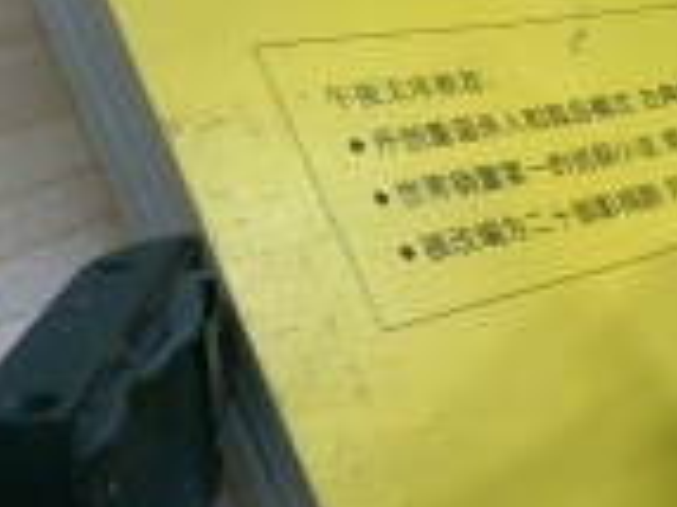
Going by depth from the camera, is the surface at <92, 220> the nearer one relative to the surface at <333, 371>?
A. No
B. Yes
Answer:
A. No
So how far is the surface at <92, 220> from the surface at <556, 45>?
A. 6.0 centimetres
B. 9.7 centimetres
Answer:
A. 6.0 centimetres
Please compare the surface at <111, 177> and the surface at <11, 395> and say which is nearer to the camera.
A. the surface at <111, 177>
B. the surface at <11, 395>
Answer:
B. the surface at <11, 395>
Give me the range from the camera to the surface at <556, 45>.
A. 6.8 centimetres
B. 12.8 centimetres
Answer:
B. 12.8 centimetres
